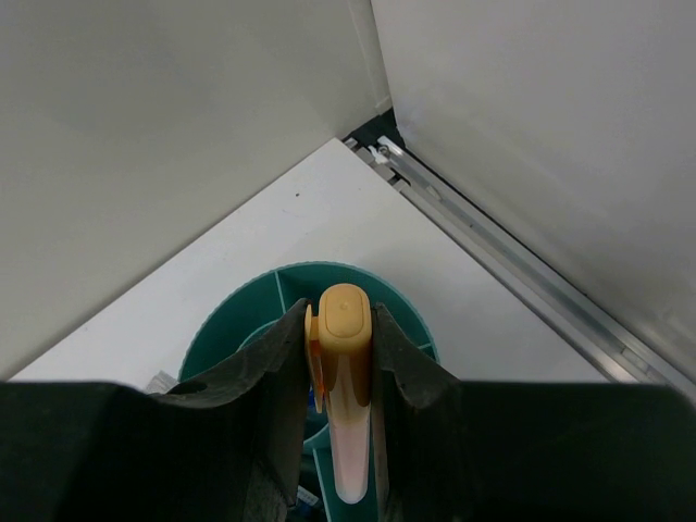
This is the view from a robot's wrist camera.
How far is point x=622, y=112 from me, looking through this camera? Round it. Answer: Roughly 8 in from the viewpoint.
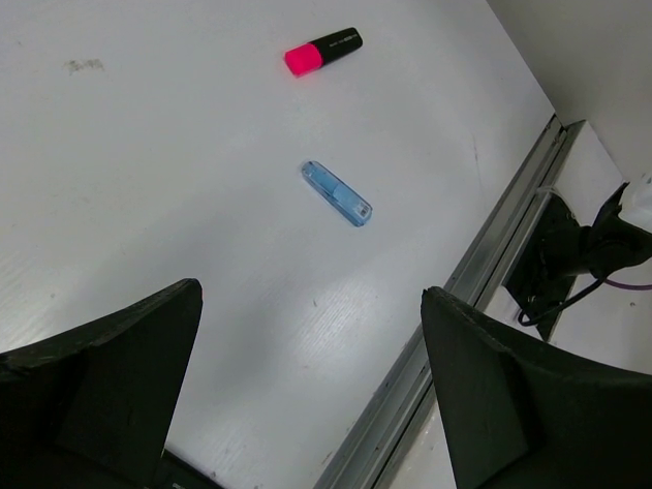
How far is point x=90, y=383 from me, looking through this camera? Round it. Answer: Roughly 3 in from the viewpoint.
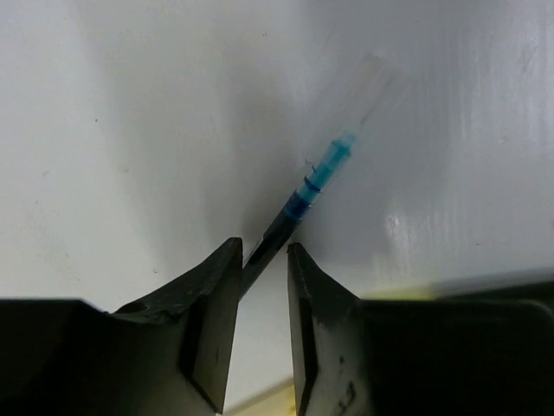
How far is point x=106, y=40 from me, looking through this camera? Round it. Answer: Roughly 5 in from the viewpoint.
